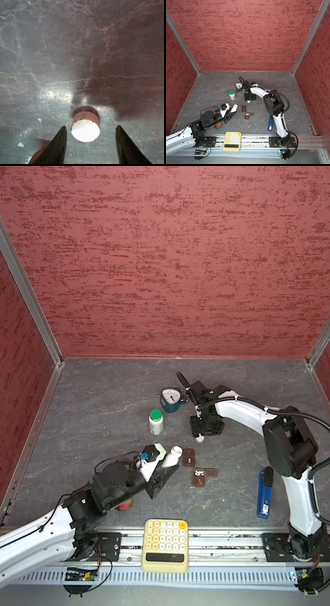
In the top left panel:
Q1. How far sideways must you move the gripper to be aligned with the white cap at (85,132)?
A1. Around 0.4 cm to the left.

